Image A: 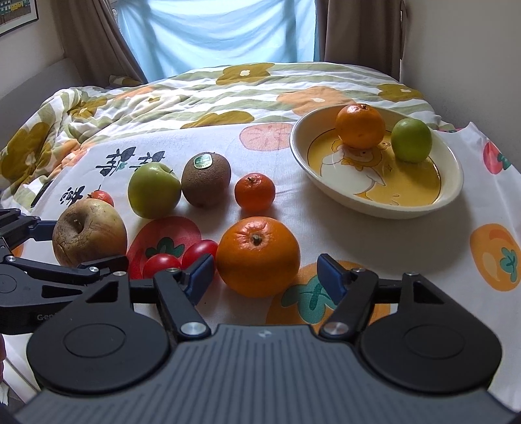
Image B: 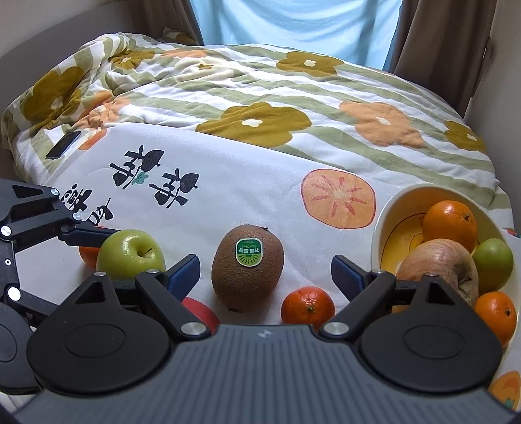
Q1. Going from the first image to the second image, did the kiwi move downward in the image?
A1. Yes

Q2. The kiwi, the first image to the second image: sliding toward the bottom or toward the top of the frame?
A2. Toward the bottom

